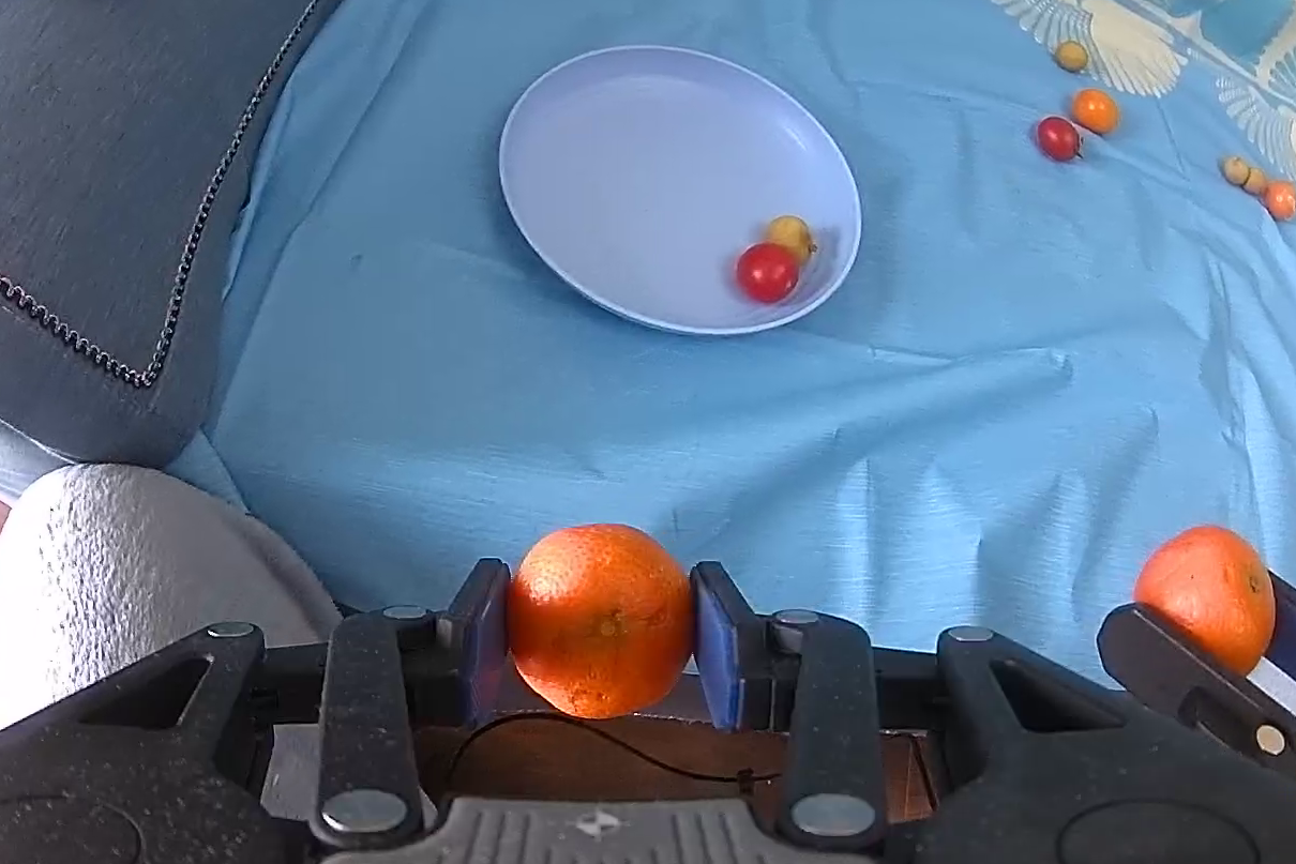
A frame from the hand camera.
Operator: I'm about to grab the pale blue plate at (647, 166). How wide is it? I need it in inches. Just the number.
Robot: 7.7
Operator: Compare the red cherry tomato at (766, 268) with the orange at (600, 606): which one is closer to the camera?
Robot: orange
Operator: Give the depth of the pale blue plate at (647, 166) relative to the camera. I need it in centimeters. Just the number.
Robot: 42.2
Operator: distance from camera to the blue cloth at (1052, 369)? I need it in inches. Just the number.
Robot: 15.5
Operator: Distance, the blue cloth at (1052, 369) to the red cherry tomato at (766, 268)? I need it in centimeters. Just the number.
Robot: 17.6
